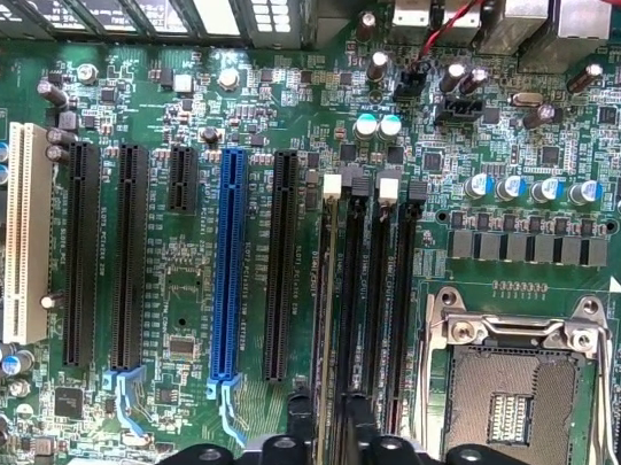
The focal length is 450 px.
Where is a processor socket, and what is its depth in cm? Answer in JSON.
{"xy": [511, 402], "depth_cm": 18.1}
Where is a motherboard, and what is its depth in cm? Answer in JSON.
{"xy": [195, 320], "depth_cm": 18.7}
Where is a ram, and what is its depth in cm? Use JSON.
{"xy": [325, 320], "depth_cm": 18.2}
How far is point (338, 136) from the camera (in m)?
0.18
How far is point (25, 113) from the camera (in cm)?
18.6
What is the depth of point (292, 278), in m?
0.18
